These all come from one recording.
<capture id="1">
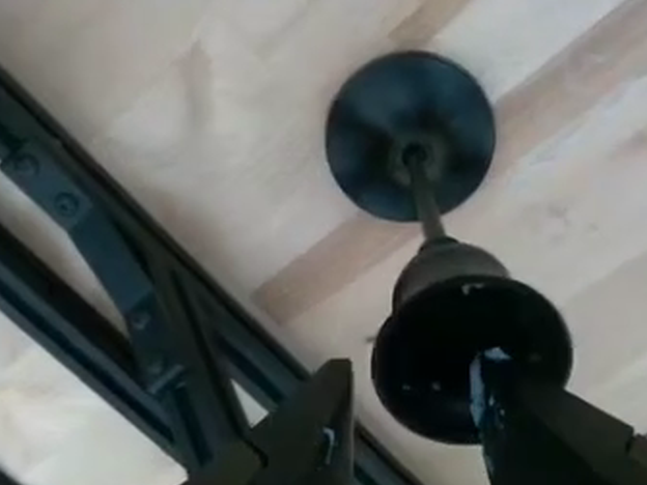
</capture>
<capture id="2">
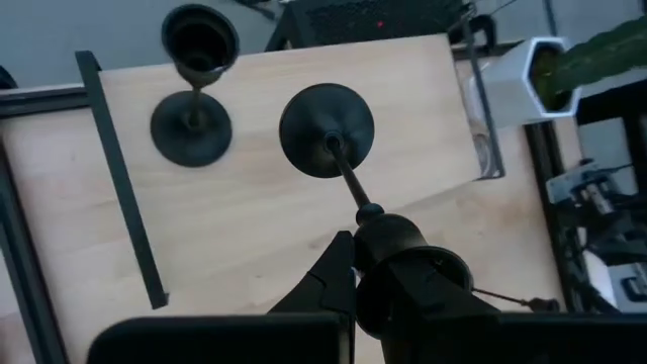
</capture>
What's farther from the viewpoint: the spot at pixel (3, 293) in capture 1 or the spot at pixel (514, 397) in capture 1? spot at pixel (3, 293) in capture 1
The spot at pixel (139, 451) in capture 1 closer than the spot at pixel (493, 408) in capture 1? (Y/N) N
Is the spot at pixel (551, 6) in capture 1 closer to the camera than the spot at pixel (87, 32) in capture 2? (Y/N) Y
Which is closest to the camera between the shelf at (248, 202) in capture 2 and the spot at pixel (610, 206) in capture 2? shelf at (248, 202) in capture 2
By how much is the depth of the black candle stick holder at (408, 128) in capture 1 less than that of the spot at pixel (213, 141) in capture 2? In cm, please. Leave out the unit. 3.8
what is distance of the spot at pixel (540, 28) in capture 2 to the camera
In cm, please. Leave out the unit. 213.3
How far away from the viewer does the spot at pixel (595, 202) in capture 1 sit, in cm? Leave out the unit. 26.7
